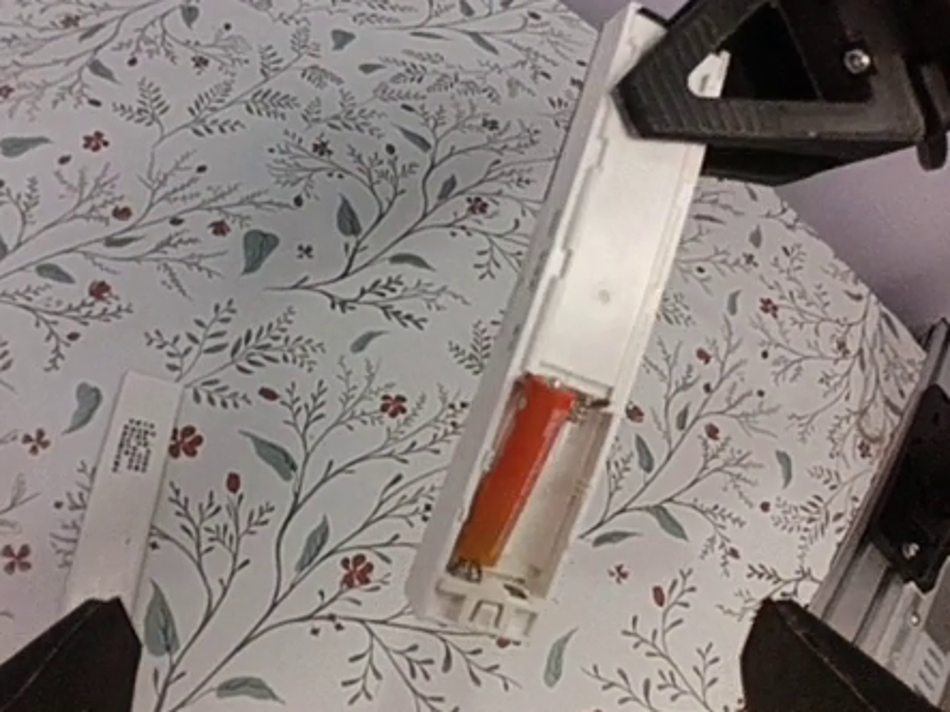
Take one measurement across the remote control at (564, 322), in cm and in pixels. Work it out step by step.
Real size ~ 3.2 cm
Opposite edges: (510, 303), (645, 351)
Size in the image = sqrt((645 - 510)**2 + (351 - 303)**2) = 143 px
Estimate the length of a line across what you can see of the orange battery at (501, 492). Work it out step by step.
Real size ~ 4.4 cm
Opposite edges: (464, 567), (555, 385)
Size in the image = sqrt((555 - 464)**2 + (567 - 385)**2) = 203 px
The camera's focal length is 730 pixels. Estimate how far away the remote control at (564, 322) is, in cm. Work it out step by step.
Depth = focal length * real size / size in the image = 730 * 3.2 / 143 = 16.3 cm
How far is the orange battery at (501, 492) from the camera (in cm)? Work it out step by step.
Depth = focal length * real size / size in the image = 730 * 4.4 / 203 = 15.8 cm
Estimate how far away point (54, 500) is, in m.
0.27
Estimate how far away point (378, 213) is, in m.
0.44
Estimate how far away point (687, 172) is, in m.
0.16
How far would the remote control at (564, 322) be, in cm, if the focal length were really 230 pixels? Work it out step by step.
Depth = focal length * real size / size in the image = 230 * 3.2 / 143 = 5.1 cm
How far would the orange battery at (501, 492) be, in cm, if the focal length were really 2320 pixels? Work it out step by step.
Depth = focal length * real size / size in the image = 2320 * 4.4 / 203 = 50.3 cm
